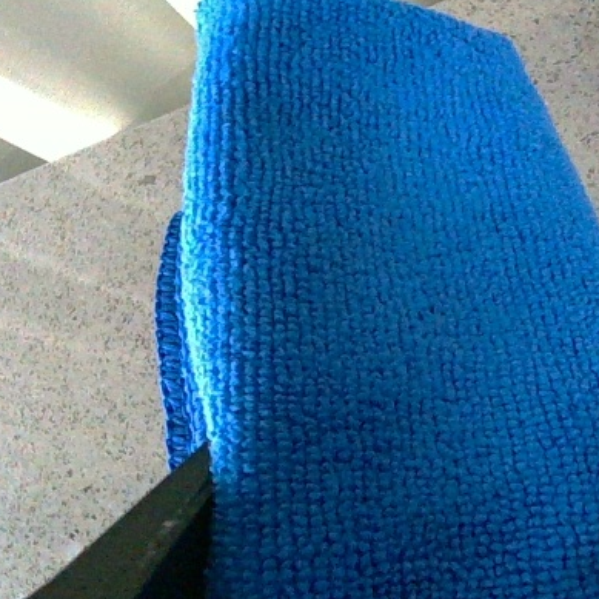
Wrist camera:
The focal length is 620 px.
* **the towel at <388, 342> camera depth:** 9.0 centimetres.
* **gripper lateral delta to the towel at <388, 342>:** Left 0.6 centimetres.
